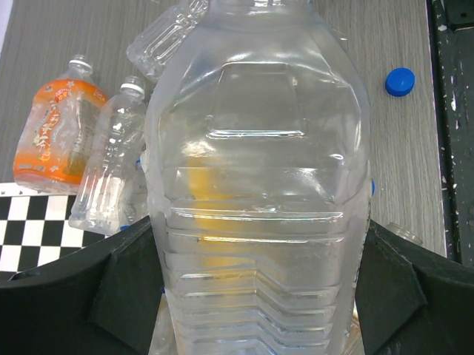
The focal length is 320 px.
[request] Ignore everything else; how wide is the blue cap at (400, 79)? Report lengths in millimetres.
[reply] Something like 33 millimetres.
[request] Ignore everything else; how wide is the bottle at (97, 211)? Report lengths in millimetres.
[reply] Something like 54 millimetres.
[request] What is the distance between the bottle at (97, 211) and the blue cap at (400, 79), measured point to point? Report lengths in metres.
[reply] It comes to 0.379 metres.
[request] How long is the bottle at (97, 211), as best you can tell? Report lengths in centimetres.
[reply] I'd guess 20.3 centimetres.
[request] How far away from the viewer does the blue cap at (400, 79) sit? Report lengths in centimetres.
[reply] It's 35.3 centimetres away.
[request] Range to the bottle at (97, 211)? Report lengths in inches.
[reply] 14.8 inches or so.
